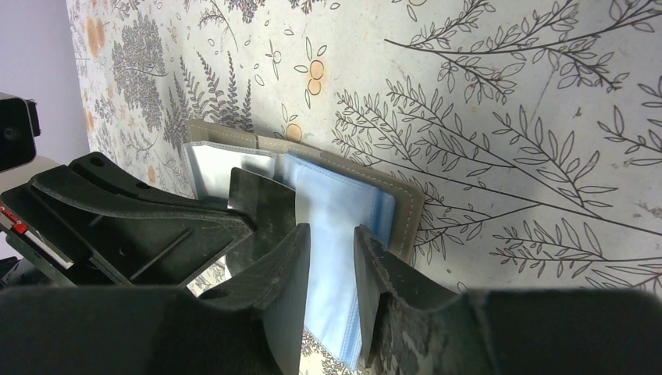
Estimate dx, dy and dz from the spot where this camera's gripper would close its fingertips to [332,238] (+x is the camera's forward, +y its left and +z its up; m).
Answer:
(0.015, 0.000, -0.005)

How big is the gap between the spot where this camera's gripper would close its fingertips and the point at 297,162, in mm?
44

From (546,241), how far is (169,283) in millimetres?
202

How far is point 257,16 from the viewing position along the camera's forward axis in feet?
0.61

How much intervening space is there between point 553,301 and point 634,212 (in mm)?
83

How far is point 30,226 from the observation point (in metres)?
0.18

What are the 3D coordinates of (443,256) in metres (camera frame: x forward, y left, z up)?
(0.133, -0.043, -0.026)

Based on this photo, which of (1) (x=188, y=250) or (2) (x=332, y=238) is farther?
(1) (x=188, y=250)

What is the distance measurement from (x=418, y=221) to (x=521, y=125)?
52 mm

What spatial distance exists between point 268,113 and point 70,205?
12.5cm

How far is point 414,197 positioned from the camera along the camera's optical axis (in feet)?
0.45

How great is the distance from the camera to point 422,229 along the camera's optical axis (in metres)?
0.14

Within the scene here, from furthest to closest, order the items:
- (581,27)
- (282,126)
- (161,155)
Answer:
(161,155) > (282,126) > (581,27)

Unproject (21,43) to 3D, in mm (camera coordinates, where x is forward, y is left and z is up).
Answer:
(487, 455, 215)

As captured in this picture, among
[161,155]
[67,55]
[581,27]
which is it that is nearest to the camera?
[581,27]

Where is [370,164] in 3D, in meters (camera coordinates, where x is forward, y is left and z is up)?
(0.150, -0.016, 0.012)

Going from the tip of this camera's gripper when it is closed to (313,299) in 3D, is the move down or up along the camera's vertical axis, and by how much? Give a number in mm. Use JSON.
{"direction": "down", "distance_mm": 39}

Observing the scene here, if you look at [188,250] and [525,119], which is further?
[188,250]

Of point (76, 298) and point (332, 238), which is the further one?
point (332, 238)

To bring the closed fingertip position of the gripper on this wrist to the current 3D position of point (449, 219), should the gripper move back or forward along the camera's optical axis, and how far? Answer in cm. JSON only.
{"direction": "back", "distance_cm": 2.1}

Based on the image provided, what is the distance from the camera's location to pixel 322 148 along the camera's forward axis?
0.17 m

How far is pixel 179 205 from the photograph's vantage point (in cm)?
20.0

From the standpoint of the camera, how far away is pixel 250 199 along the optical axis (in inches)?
7.68

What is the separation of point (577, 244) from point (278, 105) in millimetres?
149

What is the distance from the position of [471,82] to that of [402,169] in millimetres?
42

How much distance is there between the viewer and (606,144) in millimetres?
91

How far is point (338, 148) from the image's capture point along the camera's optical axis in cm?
16.1
